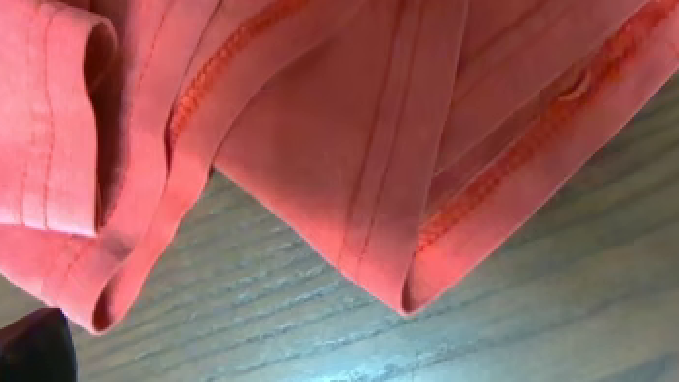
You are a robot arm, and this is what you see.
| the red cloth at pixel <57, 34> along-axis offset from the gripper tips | 85 mm. |
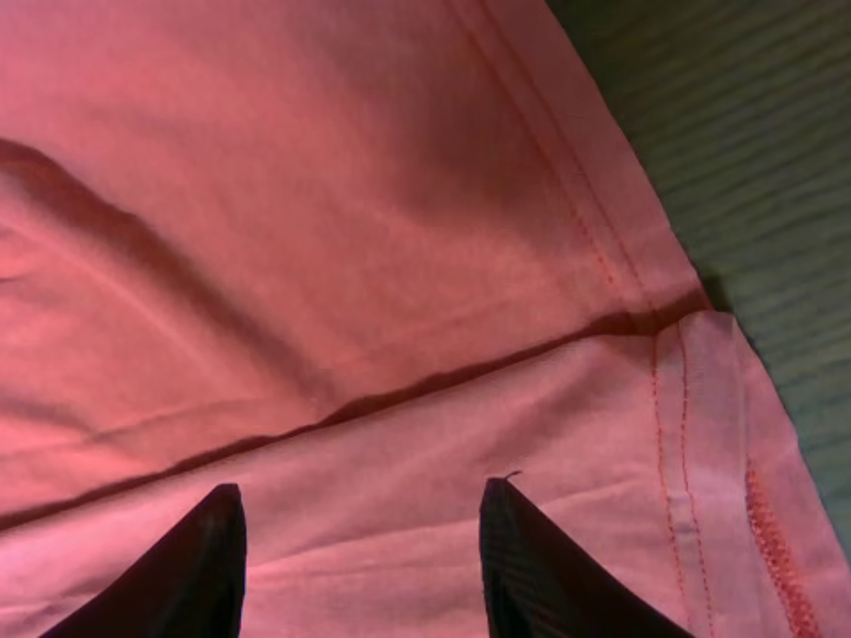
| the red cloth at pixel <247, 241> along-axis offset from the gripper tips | 92 mm. |
